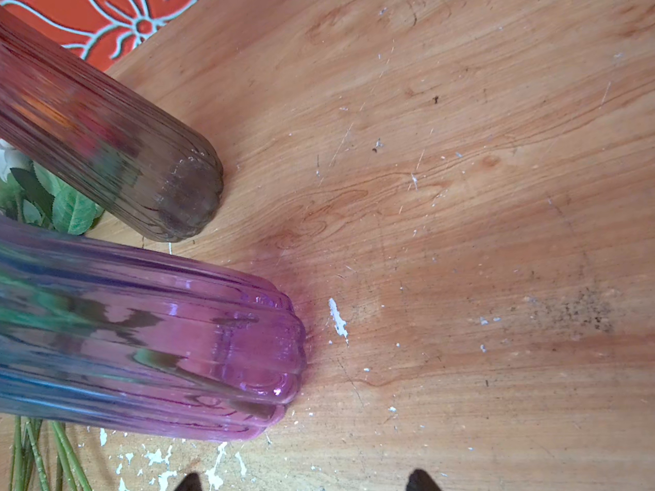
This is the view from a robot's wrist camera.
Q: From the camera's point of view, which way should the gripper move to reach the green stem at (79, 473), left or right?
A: Left.
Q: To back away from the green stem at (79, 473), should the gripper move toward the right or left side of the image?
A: Right.
